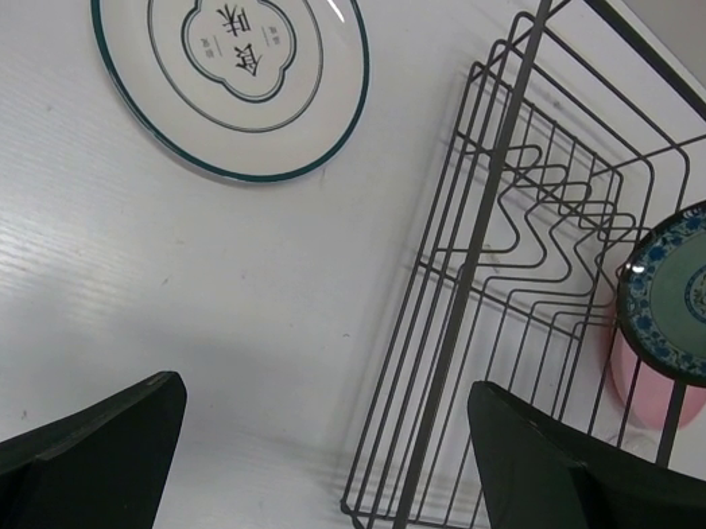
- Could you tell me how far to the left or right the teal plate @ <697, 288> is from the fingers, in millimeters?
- Right 282 mm.
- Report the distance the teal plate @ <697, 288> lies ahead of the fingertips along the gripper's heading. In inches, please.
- 8.1 in.
